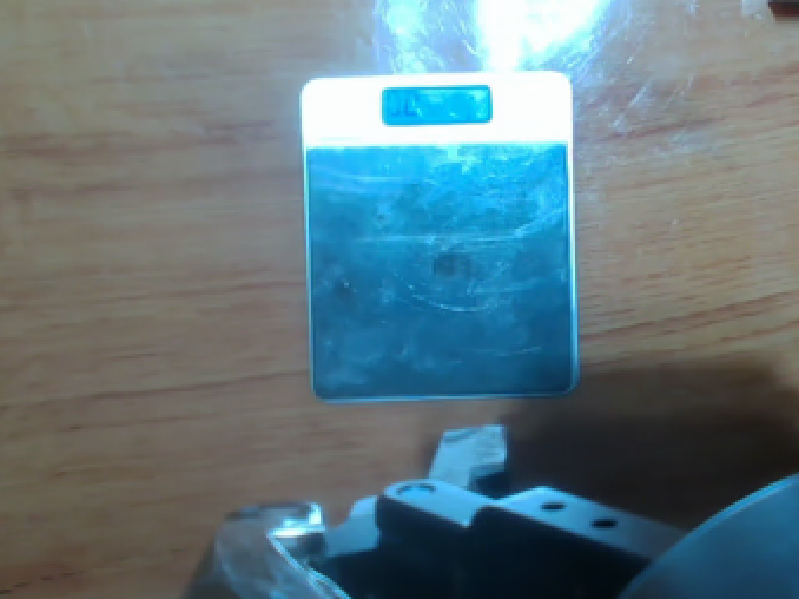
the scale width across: 4.1 inches
